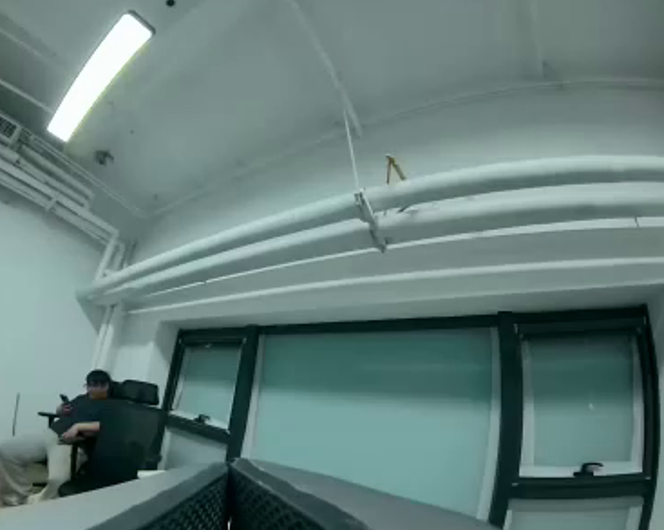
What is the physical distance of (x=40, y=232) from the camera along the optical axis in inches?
75.39

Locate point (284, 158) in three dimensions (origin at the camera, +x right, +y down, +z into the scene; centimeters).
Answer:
(-36.3, -92.4, 234.9)

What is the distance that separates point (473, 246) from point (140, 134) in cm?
272.0

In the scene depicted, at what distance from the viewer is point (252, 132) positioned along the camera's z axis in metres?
2.264

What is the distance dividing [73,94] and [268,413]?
265.5cm

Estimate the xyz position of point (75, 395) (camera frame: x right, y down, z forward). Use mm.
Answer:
(-2707, 1336, 1837)

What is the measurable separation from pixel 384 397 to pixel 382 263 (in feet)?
2.607

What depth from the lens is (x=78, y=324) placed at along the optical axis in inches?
83.23

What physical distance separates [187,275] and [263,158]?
1282 millimetres

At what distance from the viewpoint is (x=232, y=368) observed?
204.2 cm

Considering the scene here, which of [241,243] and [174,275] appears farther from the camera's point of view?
[174,275]

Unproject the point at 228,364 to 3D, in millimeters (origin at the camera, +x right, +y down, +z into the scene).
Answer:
(-838, 829, 2070)

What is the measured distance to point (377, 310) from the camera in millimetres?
1649

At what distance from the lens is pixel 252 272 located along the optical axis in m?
1.818

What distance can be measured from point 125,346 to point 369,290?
8.194ft

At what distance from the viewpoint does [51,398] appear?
5.216 feet

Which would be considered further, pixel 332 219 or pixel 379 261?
pixel 379 261

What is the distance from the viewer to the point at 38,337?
65.42 inches

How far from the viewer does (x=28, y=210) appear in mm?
1809

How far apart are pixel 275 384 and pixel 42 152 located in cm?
318.1
